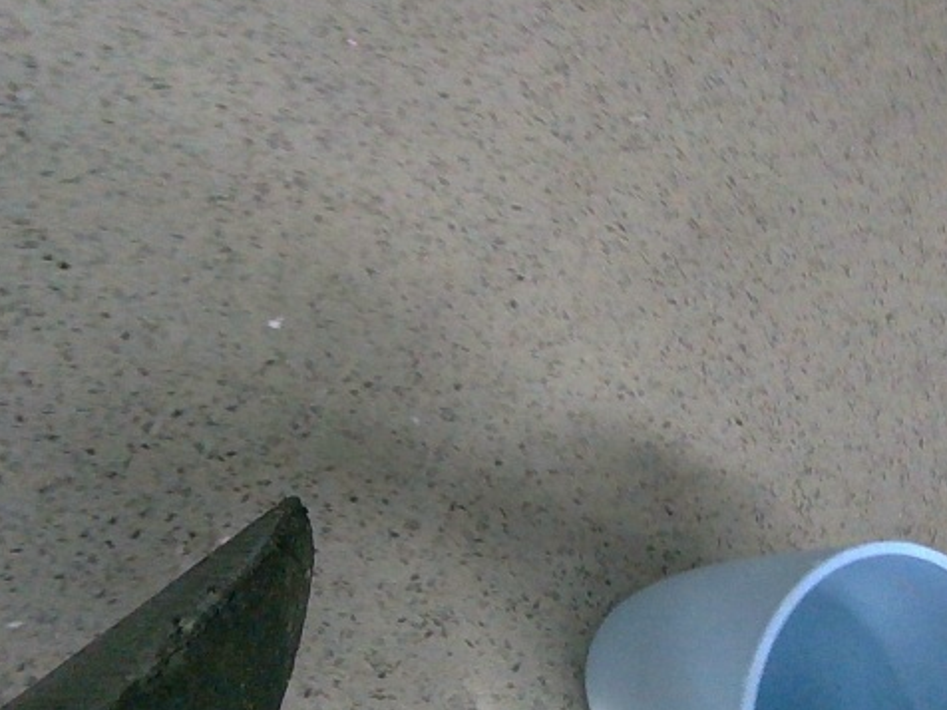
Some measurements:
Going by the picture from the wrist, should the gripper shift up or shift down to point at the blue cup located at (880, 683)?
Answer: down
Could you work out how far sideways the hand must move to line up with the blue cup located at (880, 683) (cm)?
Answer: right 7.4cm
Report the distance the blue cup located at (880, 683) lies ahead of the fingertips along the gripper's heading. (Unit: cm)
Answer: around 6.2cm
